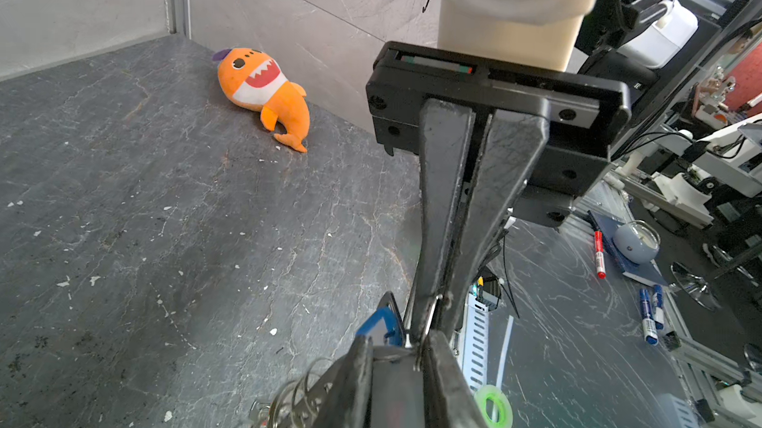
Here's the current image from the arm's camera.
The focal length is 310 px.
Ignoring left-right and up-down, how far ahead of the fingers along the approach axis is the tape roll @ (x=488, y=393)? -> Approx. 7.3 inches.
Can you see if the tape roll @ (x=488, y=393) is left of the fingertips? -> No.
